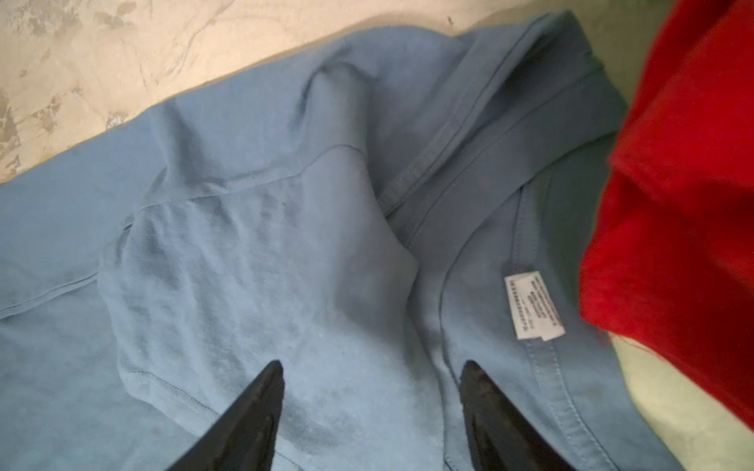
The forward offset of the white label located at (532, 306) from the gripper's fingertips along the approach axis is 0.035 m.
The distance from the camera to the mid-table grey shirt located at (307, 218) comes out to 0.147 m.
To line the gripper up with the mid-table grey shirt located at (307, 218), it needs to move 0.034 m to the left.
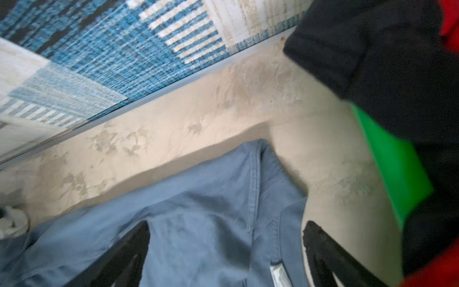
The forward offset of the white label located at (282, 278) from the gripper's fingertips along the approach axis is 0.031 m.
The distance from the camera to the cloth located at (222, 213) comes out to 0.201 m.
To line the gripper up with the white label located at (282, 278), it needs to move 0.062 m to the right.
